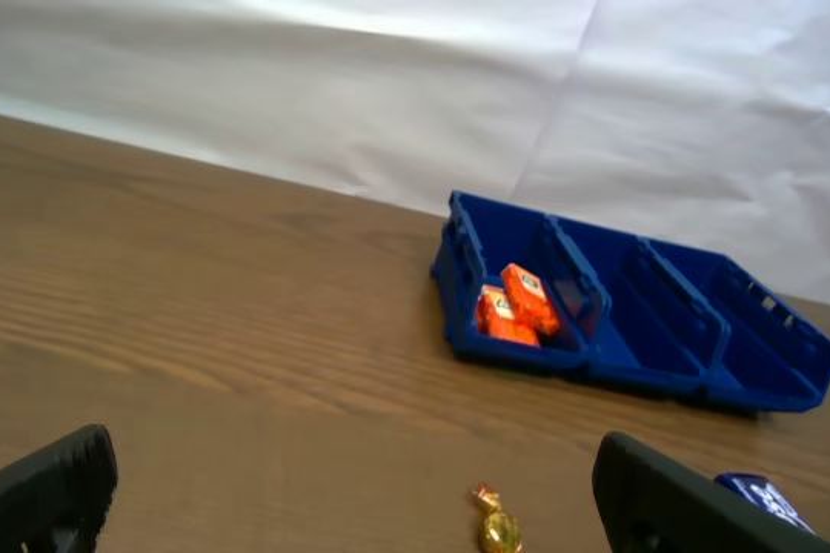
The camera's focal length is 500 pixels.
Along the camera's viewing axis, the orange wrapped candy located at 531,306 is 40.4 cm out.
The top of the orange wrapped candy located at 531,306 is 5.0 cm above the work surface.
